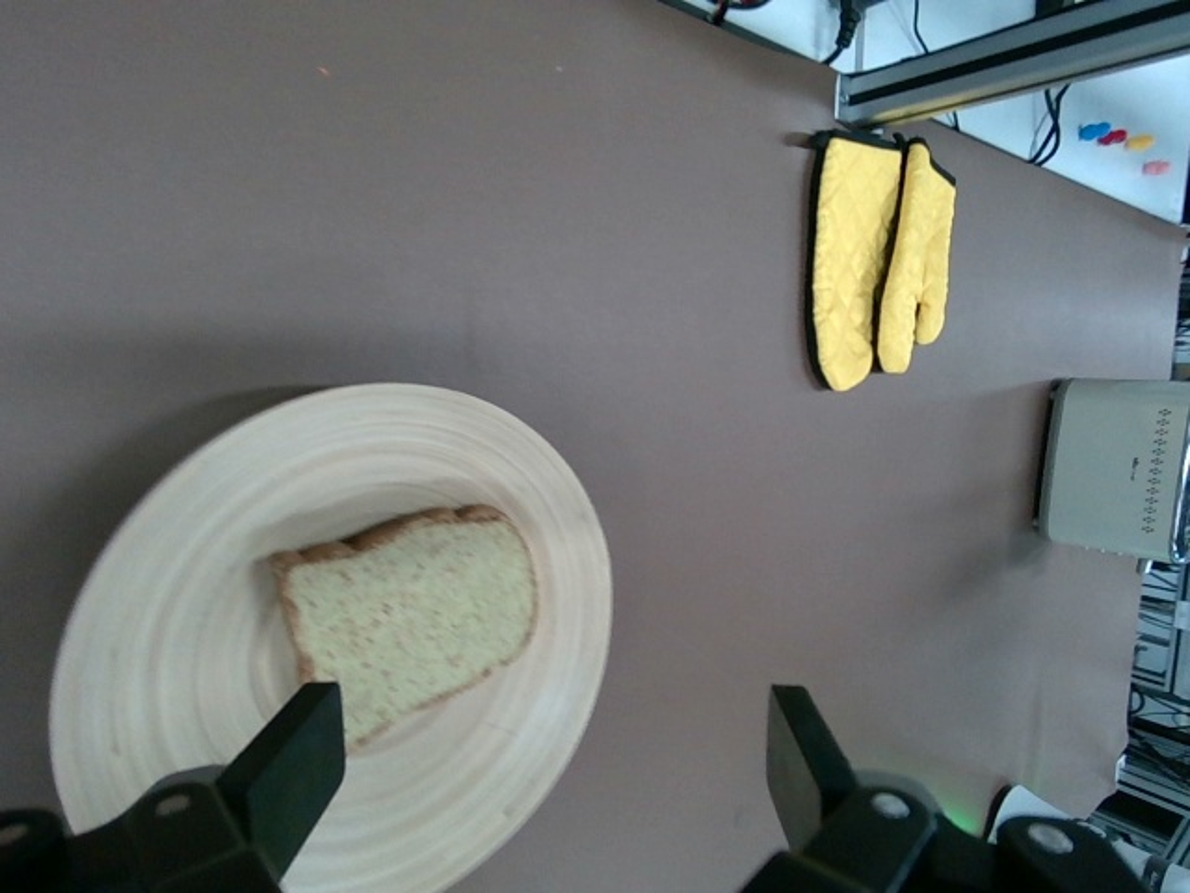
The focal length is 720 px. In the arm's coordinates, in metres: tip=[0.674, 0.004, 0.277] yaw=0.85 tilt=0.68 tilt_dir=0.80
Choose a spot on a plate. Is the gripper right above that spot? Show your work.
Plate: at (170, 635)
Going straight down, the gripper lands at: (267, 539)
Error right in the picture ≈ -0.046 m
Error up in the picture ≈ -0.038 m
Picture right, in the arm's axes = (cos(yaw), sin(yaw)) = (cos(0.85), sin(0.85)) = (0.660, 0.751)
Picture up, in the arm's axes = (-sin(yaw), cos(yaw)) = (-0.751, 0.660)
Move = error right * picture right + error up * picture up = -0.046 * (0.660, 0.751) + (-0.038) * (-0.751, 0.660) = (-0.002, -0.060) m
New position = tip + move = (0.674, 0.004) + (-0.002, -0.060) = (0.672, -0.056) m
Length of the move = sqrt((-0.002)^2 + (-0.060)^2) = 0.060 m
Lined up (within 0.02 m)? 0.060 >= 0.02, so no
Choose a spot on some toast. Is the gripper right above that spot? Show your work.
Toast: at (411, 603)
Going straight down, the gripper lands at: (267, 539)
Error right in the picture ≈ 0.071 m
Error up in the picture ≈ -0.047 m
Picture right, in the arm's axes = (cos(yaw), sin(yaw)) = (cos(0.85), sin(0.85)) = (0.660, 0.751)
Picture up, in the arm's axes = (-sin(yaw), cos(yaw)) = (-0.751, 0.660)
Move = error right * picture right + error up * picture up = 0.071 * (0.660, 0.751) + (-0.047) * (-0.751, 0.660) = (0.082, 0.022) m
New position = tip + move = (0.674, 0.004) + (0.082, 0.022) = (0.756, 0.026) m
Length of the move = sqrt(0.082^2 + 0.022^2) = 0.085 m
Lined up (within 0.02 m)? 0.085 >= 0.02, so no
